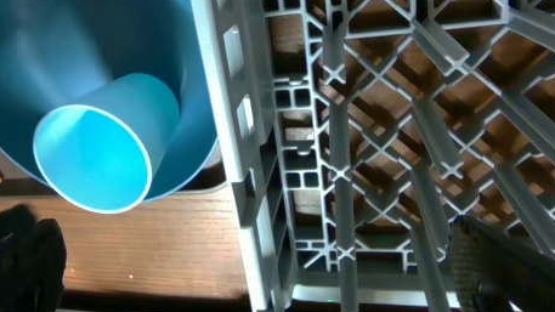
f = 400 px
Prompt: Would moving the gripper 8 cm in its pointing direction leave it still before the grey lattice plastic rack at (313, 260)?
Response: yes

Prompt: What planar move lines the claw up with the grey lattice plastic rack at (313, 260), no forward motion? In cm, please. Number only. Use signs: + is right and up.
Response: [5.4, -17.7]

Prompt: how far to the small light blue cup at (102, 137) from the fingertips
In cm, please. Number only.
Response: 21.0

